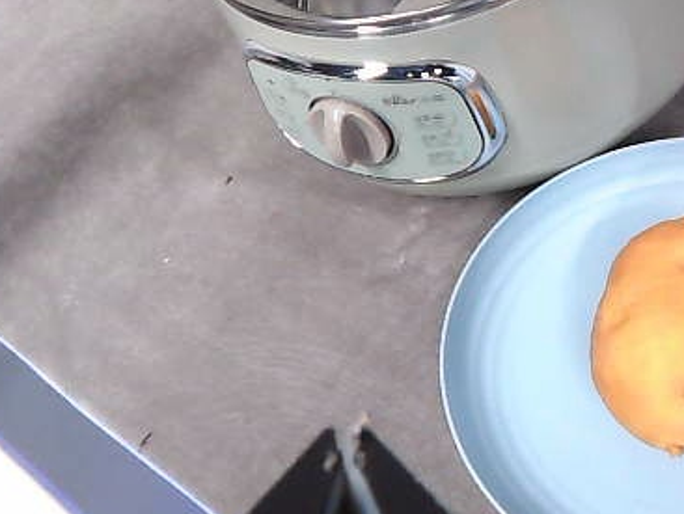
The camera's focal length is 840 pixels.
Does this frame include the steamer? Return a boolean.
True
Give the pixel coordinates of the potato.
column 681, row 332
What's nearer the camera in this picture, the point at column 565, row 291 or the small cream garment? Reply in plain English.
I'd need a view that shows the small cream garment, and this one doesn't.
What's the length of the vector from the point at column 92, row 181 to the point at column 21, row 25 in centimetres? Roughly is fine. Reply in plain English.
About 19 cm, straight-line.
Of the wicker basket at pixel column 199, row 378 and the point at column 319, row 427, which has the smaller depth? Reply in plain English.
This image doesn't seem to have a wicker basket in it.
